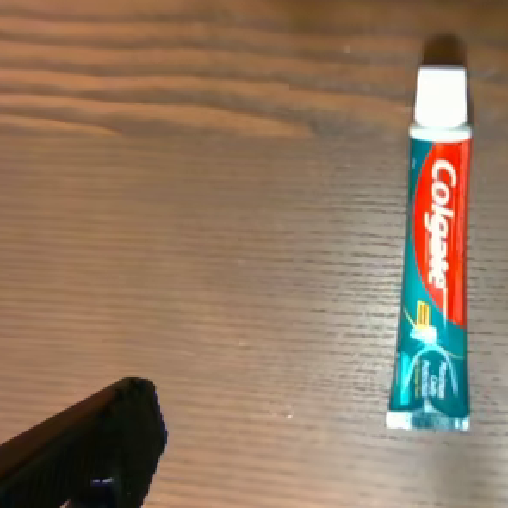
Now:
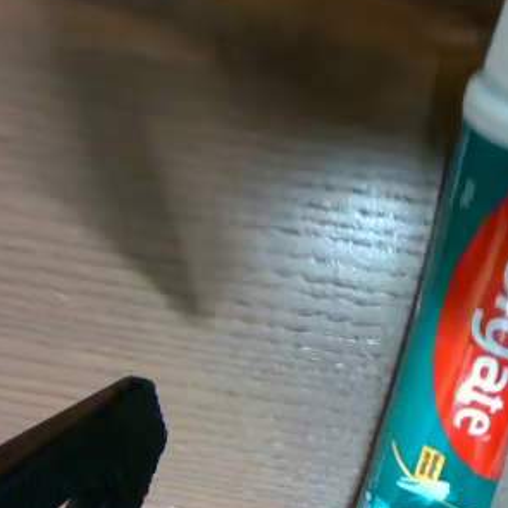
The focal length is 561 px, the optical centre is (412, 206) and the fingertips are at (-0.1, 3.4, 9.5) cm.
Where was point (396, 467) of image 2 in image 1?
[408, 323]
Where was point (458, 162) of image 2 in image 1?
[409, 153]
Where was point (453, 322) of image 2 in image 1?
[418, 223]
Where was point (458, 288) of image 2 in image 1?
[417, 206]
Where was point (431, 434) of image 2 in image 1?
[420, 292]
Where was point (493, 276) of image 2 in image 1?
[427, 195]
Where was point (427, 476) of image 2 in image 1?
[423, 323]
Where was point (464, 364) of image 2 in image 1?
[426, 244]
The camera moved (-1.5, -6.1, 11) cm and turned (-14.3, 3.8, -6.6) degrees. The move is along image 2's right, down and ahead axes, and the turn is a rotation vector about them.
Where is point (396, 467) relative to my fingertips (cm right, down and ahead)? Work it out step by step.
Same point in image 1: (408, 323)
Lens distortion: small
Corrected for the turn = (408, 323) rotated by (14.3, -3.8, 6.6) degrees = (366, 178)
Disparity in y = 178 - 467 = -289 px
Pixels from centre = 178 - 206 = -28 px
Depth = (focal length · move down - pixels from centre · move ahead) / disparity = (561 · (-6.1) - (-28) · 11) / (-289) = (-3422.1 - (-308)) / (-289) = -3114.1 / (-289) = 10.8 cm
Right of the camera = (x - centre x) · depth / focal length = (396 - 412) · 10.8 / 561 = -0.3 cm
Down from the camera = (y - centre y) · depth / focal length = (467 - 206) · 10.8 / 561 = 5.0 cm
Offset = (right, down, depth) - fingertips = (-0.3, 5.0, 10.8) - (-0.1, 3.4, 9.5) = (-0.2, 1.6, 1.3) cm
Between the fingers? no
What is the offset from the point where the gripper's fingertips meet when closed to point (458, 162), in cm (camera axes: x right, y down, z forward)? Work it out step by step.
Same point in image 1: (409, 153)
Lens distortion: small
Corrected for the turn = (409, 153) rotated by (14.3, -3.8, 6.6) degrees = (385, 3)
Disparity in y = 3 - 162 = -159 px
Pixels from centre = 3 - 206 = -203 px
Depth = (focal length · move down - pixels from centre · move ahead) / disparity = (561 · (-6.1) - (-203) · 11) / (-159) = (-3422.1 - (-2233)) / (-159) = -1189.1 / (-159) = 7.5 cm
Right of the camera = (x - centre x) · depth / focal length = (458 - 412) · 7.5 / 561 = 0.6 cm
Down from the camera = (y - centre y) · depth / focal length = (162 - 206) · 7.5 / 561 = -0.6 cm
Offset = (right, down, depth) - fingertips = (0.6, -0.6, 7.5) - (-0.1, 3.4, 9.5) = (0.7, -4.0, -2.0) cm
Between the fingers? no
